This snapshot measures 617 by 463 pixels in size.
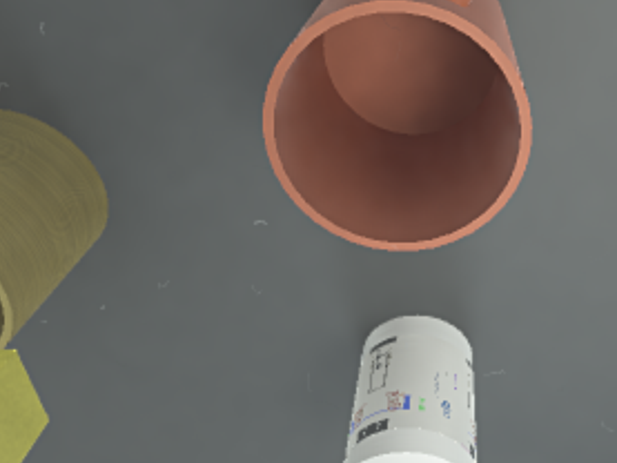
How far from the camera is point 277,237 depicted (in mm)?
320

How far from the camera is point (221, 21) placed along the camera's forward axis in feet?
0.880

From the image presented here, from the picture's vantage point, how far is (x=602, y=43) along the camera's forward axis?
9.40 inches

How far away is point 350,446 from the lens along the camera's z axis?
284 mm

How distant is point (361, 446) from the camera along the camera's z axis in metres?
0.274

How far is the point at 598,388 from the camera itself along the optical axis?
33.5cm

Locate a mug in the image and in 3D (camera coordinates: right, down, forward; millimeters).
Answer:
[406, 90], at (42, -59, 263)

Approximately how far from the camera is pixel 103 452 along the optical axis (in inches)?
17.21

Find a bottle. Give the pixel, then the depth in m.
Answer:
(410, 455), 0.257 m

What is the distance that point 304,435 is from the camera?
397 millimetres
